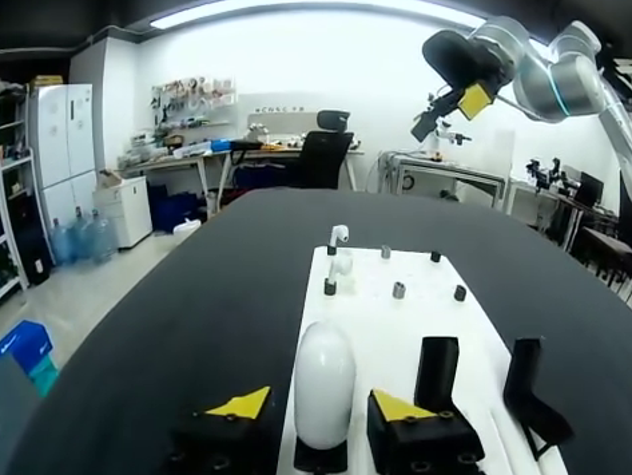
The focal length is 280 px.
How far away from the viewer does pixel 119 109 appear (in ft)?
8.63

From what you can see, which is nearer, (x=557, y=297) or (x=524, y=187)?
(x=557, y=297)

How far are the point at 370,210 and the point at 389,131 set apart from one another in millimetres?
2640

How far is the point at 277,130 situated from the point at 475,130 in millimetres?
2202

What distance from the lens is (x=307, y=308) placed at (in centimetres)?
21.8

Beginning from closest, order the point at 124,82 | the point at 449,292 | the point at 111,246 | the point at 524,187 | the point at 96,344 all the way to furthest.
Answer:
1. the point at 96,344
2. the point at 449,292
3. the point at 111,246
4. the point at 524,187
5. the point at 124,82

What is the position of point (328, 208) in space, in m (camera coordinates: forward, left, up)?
(0.530, -0.022, 0.056)

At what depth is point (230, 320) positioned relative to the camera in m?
0.21

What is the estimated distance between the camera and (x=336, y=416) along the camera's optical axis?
0.284ft

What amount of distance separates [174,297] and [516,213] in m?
3.79

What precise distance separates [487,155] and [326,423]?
3318 millimetres

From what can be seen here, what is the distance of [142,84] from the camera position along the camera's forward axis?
9.183 ft

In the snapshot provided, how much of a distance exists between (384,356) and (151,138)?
3703 millimetres

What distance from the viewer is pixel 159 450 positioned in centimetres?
10.2

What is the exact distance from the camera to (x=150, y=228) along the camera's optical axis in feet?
8.45

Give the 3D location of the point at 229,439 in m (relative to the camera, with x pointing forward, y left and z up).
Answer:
(0.058, 0.024, -0.052)

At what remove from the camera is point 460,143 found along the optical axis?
235.5cm

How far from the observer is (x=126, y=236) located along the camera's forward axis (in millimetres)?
2195

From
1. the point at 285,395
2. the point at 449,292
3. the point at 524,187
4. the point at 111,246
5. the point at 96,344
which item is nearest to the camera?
the point at 285,395

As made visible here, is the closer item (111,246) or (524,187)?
(111,246)

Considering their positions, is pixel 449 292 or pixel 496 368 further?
pixel 449 292

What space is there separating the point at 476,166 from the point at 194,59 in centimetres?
352.1

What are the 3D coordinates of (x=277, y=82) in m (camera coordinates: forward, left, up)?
(2.757, 0.428, 1.726)
